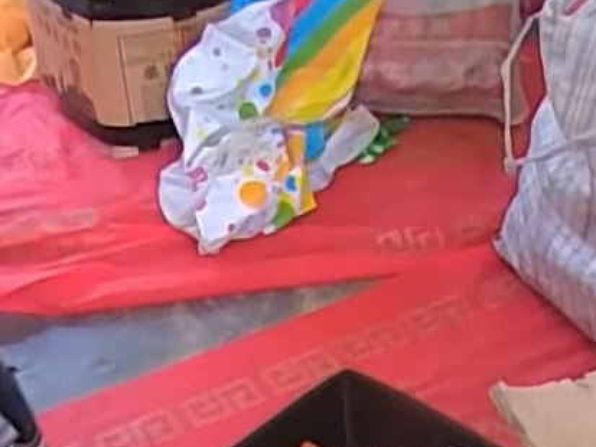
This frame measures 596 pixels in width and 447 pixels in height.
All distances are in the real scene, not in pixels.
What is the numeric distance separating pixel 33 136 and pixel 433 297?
0.932 metres

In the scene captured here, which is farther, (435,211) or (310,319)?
(435,211)

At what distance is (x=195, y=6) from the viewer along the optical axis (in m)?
1.831

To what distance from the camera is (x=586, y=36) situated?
1.018 meters

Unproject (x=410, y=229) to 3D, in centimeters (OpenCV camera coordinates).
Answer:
(17.8, 1.0, 152.7)

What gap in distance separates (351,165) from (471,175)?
0.206 meters

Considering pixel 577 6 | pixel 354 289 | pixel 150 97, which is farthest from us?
pixel 150 97

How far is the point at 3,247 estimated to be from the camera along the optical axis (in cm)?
154.7

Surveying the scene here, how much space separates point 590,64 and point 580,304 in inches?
12.68

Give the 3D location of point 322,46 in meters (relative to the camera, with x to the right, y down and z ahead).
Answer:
(0.046, -0.332, 1.825)

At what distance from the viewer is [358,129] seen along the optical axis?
5.598ft

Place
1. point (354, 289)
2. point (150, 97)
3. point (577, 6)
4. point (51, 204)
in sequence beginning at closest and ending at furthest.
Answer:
point (577, 6) < point (354, 289) < point (51, 204) < point (150, 97)

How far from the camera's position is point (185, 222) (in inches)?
59.94

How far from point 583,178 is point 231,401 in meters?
0.517

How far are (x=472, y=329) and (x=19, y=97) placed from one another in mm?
1172

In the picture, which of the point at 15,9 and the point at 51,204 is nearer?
the point at 51,204

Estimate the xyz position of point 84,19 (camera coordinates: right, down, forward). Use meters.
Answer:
(-0.381, -0.364, 1.724)

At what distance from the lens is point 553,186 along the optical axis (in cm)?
120.0

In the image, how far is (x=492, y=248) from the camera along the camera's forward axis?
4.854ft

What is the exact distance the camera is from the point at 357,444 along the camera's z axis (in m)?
0.947

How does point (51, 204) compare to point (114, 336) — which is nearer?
point (114, 336)

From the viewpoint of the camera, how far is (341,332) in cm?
135.8

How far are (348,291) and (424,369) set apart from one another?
19.0 cm
